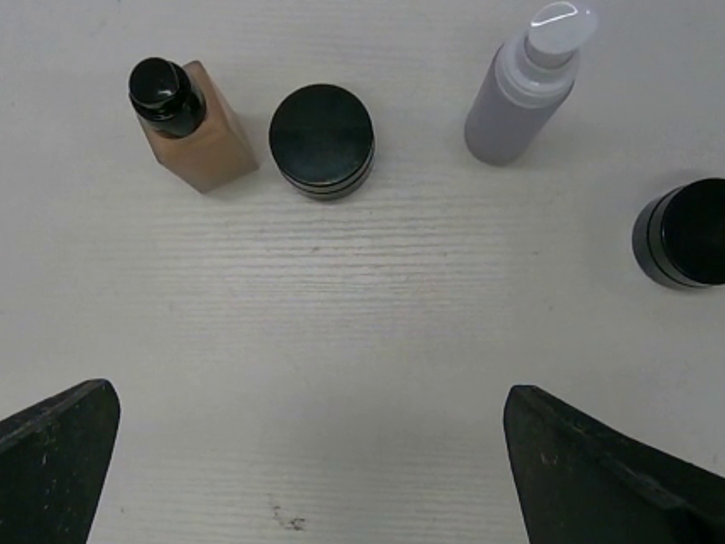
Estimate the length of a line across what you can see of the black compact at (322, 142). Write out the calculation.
Actual size ≈ 4.3 cm
Endpoints: (278, 165), (368, 119)
Size in the image = √((368 - 278)² + (165 - 119)²) = 101 px
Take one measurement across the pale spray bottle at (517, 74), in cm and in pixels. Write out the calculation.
Actual size ≈ 2.8 cm
Endpoints: (492, 62), (564, 98)
Size in the image = √((564 - 492)² + (98 - 62)²) = 80 px
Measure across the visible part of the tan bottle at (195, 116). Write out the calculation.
Actual size ≈ 3.3 cm
Endpoints: (147, 138), (227, 103)
Size in the image = √((227 - 147)² + (138 - 103)²) = 87 px
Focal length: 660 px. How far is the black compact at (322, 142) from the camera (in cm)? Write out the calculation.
Distance = focal length · actual size / size in the image = 660 · 4.3 / 101 = 28.1 cm
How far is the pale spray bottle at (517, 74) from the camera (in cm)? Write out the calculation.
Distance = focal length · actual size / size in the image = 660 · 2.8 / 80 = 23.1 cm
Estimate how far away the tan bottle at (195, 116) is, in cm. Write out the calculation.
Distance = focal length · actual size / size in the image = 660 · 3.3 / 87 = 25.0 cm
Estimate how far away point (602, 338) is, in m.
0.302
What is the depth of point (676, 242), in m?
0.269
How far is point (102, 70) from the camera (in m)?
0.317
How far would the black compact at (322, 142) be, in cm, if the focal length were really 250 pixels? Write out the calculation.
Distance = focal length · actual size / size in the image = 250 · 4.3 / 101 = 10.6 cm
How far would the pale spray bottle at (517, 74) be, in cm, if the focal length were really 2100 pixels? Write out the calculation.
Distance = focal length · actual size / size in the image = 2100 · 2.8 / 80 = 73.5 cm
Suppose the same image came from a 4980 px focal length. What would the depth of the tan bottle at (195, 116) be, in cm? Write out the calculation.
Distance = focal length · actual size / size in the image = 4980 · 3.3 / 87 = 188.9 cm
